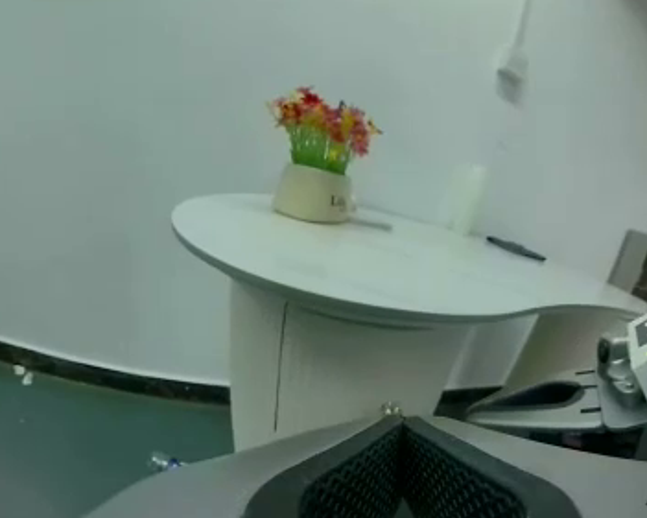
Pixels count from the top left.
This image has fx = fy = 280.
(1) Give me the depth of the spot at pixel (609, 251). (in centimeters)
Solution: 88.9 centimeters.
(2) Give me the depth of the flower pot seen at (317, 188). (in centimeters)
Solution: 41.1 centimeters.
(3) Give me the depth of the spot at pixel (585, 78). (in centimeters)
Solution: 66.6 centimeters.
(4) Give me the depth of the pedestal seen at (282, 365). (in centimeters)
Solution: 32.9 centimeters.
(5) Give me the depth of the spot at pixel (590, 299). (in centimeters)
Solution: 35.1 centimeters.
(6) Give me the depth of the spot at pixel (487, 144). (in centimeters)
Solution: 74.5 centimeters.
